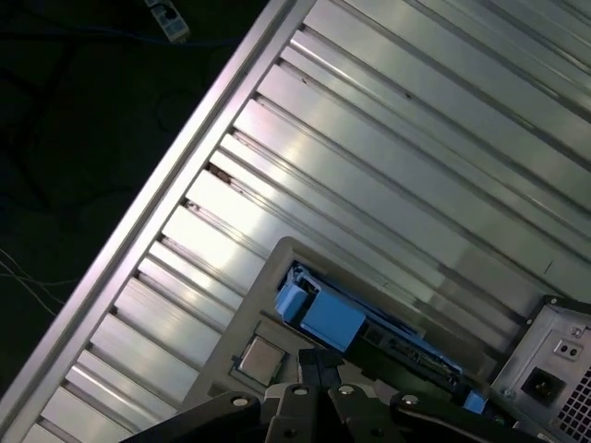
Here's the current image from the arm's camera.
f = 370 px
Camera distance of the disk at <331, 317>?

181 mm

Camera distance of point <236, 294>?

339 mm

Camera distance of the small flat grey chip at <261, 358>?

319 mm

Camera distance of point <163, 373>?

336 mm

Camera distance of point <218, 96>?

344 mm

